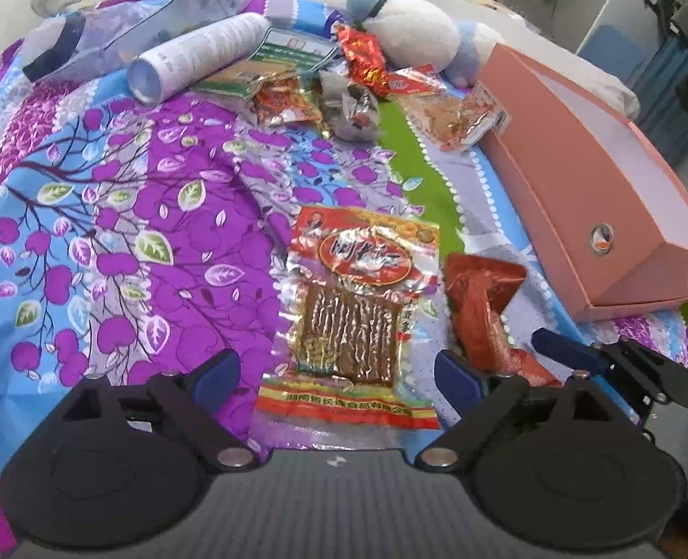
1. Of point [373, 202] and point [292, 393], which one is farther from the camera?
Point [373, 202].
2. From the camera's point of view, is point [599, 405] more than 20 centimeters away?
No.
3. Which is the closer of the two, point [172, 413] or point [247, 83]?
Point [172, 413].
